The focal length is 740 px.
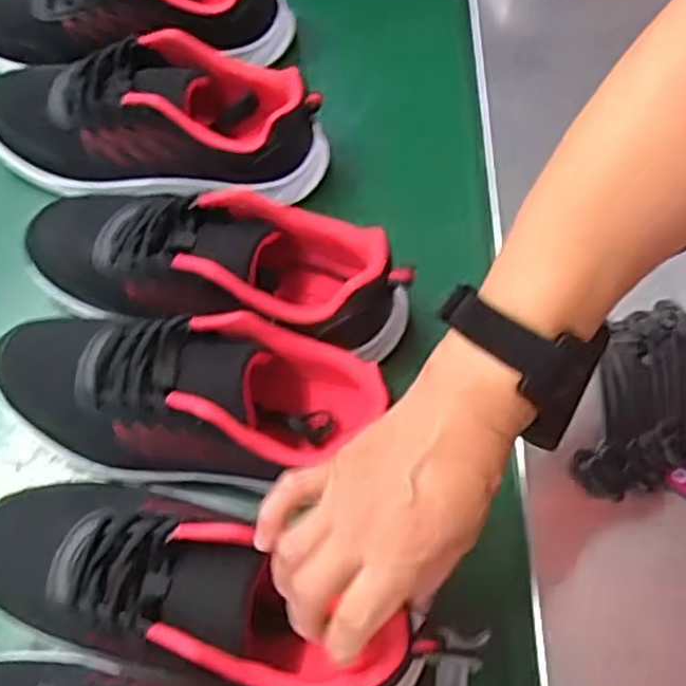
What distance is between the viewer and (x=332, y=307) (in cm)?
45.1

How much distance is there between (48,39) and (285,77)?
0.716 ft

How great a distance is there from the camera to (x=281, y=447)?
0.42 m

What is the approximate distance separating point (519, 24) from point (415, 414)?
49.4cm

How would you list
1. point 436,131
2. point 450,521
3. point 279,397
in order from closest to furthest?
point 450,521
point 279,397
point 436,131

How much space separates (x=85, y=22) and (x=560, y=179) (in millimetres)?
446

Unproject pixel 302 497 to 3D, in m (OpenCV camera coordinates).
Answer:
(-0.019, 0.073, 0.349)

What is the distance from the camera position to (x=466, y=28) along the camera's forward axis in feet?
2.35

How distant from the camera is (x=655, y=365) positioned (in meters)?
0.47

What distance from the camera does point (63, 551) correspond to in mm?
404

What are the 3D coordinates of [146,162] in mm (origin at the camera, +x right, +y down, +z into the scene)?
(-146, -134, 541)

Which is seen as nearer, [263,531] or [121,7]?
[263,531]

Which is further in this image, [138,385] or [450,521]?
[138,385]

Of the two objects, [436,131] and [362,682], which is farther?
[436,131]

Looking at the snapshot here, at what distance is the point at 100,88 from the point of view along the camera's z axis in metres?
0.53

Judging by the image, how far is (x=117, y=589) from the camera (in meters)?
0.38

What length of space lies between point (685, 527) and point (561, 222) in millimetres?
240

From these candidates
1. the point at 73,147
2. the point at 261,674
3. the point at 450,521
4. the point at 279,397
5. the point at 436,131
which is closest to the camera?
the point at 450,521

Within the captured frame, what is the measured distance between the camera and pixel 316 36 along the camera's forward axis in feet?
2.16

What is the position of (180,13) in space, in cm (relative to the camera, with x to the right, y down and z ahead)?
(-12.8, -25.9, 57.4)

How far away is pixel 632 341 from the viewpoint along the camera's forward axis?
18.85 inches

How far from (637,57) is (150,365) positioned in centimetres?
29.5

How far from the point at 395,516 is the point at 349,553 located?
0.03 m
